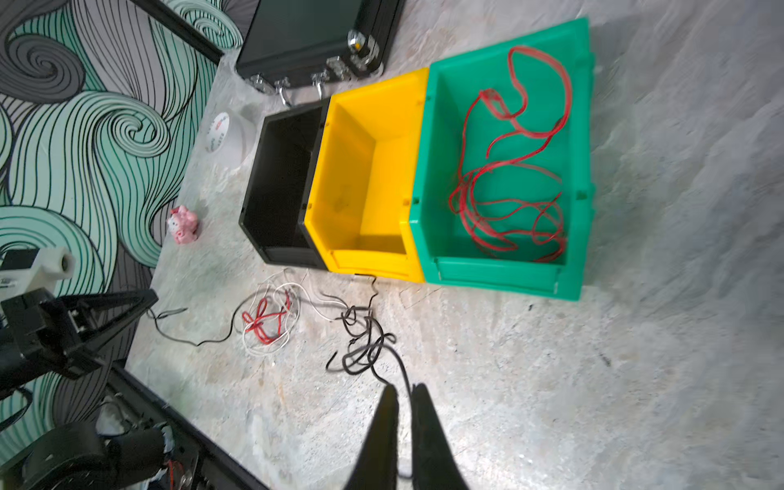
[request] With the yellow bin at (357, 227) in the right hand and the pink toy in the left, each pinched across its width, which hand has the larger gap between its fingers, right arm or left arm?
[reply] right arm
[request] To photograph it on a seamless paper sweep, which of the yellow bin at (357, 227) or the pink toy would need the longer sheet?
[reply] the yellow bin
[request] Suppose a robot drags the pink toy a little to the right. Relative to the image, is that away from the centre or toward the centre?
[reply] toward the centre
